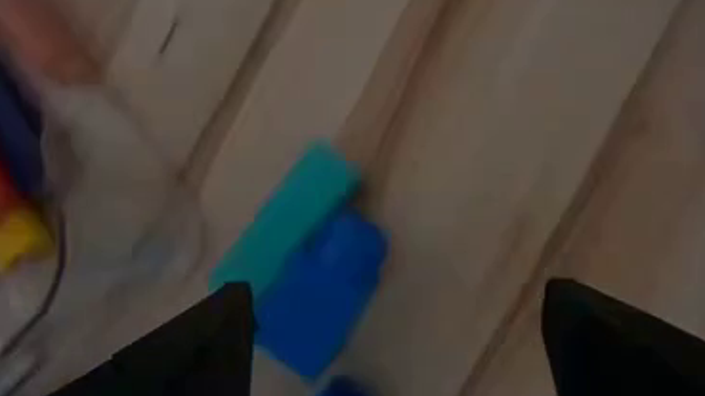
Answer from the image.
[request] Which of the teal bar seen at (285, 219) or the blue brick seen at (320, 293) has the larger y coordinate if y increases upward in the image?
[reply] the teal bar
[request] Compared with the teal bar seen at (285, 219), does the blue brick seen at (320, 293) have more room between it and the photo's bottom edge?
[reply] no
